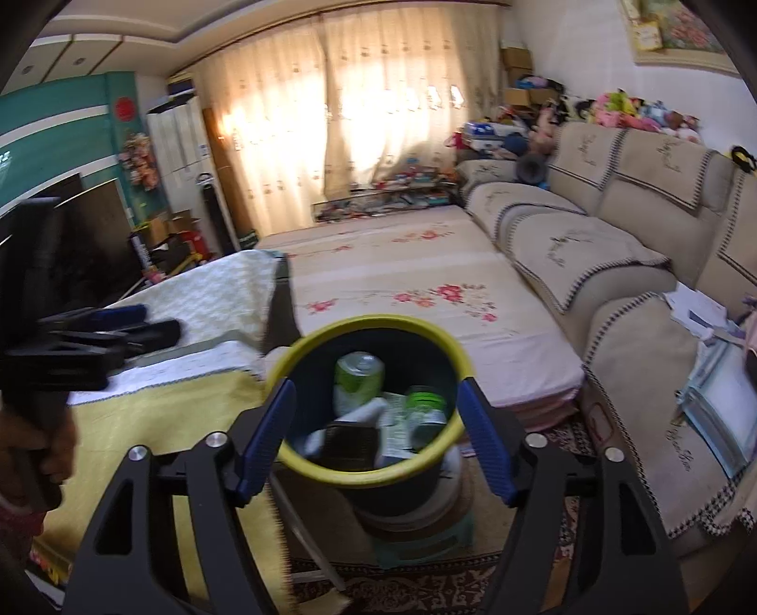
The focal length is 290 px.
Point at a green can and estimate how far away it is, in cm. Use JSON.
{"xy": [358, 379], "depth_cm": 35.8}
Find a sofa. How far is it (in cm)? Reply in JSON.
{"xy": [615, 264], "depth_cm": 69.5}
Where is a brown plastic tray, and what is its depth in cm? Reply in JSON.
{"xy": [350, 443], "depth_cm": 32.1}
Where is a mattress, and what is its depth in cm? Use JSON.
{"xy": [417, 283], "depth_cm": 137.6}
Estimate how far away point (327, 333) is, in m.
0.380
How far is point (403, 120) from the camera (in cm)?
228.0
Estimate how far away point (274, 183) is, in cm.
258.5
